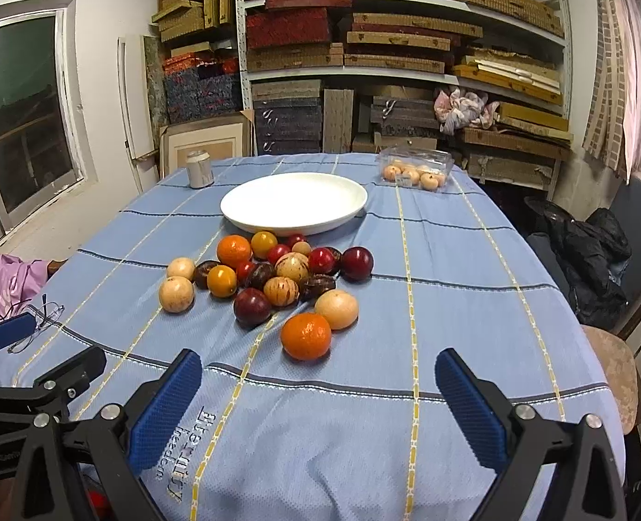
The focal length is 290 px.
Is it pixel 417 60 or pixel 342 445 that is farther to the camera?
pixel 417 60

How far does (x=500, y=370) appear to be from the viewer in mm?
227

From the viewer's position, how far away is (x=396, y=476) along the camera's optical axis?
0.158 metres

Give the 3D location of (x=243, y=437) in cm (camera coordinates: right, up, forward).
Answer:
(-6.2, -14.1, 18.9)

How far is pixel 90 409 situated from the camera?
185mm

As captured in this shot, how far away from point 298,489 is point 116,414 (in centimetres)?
15.6

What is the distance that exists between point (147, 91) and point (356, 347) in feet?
6.347

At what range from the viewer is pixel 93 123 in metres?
1.032

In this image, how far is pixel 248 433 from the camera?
19.3 centimetres

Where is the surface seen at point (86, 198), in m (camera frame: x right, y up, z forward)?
(-1.243, 0.346, 1.108)

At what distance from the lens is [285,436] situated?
192 mm

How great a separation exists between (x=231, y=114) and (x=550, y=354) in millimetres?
1724

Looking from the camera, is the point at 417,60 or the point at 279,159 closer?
the point at 279,159

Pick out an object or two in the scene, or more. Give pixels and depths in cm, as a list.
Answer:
- empty white plate (294,202): 54.3 cm

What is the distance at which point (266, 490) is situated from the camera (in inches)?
5.93

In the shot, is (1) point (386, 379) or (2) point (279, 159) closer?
(1) point (386, 379)

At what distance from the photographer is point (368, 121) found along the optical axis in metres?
1.529

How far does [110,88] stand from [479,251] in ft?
6.058
